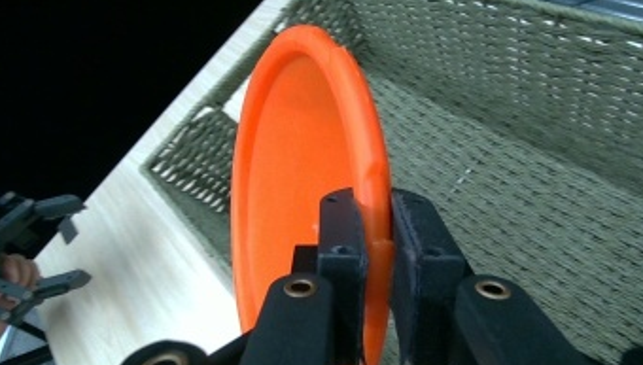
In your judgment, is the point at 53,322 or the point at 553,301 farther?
the point at 53,322

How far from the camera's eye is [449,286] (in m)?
0.071

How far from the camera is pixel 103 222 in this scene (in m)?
0.552

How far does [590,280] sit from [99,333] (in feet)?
1.597

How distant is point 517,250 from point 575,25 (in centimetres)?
15.9

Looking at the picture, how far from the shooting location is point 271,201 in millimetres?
227

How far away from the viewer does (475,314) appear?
0.060 meters

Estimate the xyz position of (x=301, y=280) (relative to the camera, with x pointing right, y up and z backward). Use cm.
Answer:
(-0.3, -1.7, -7.0)

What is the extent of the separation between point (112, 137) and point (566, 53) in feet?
2.407

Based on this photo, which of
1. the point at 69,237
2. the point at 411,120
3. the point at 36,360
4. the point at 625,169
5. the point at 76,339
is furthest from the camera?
the point at 36,360

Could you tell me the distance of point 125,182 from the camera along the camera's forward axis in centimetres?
56.8

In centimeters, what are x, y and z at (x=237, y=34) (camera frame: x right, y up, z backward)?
(-12.2, 21.5, -60.6)

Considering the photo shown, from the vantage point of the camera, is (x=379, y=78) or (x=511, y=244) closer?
(x=511, y=244)

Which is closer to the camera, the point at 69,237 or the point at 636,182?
the point at 636,182

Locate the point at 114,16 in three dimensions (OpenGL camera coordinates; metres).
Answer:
(-0.335, 0.270, -0.675)

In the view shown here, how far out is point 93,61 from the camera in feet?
2.249

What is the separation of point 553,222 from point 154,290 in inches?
15.79

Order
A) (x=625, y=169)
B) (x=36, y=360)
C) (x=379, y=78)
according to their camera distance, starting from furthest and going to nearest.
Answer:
(x=36, y=360) > (x=379, y=78) > (x=625, y=169)

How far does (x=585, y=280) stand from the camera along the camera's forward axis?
27.8 cm

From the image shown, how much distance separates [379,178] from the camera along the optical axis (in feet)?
0.311

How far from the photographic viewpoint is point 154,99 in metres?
0.782

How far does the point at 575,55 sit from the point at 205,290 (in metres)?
0.381

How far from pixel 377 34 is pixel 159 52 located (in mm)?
482
